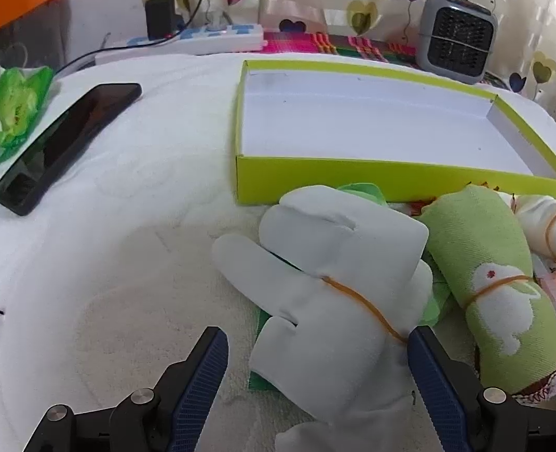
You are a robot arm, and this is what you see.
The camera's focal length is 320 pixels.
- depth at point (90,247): 17 cm
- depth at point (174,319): 14 cm
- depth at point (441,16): 34 cm
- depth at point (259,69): 27 cm
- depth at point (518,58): 44 cm
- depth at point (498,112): 28 cm
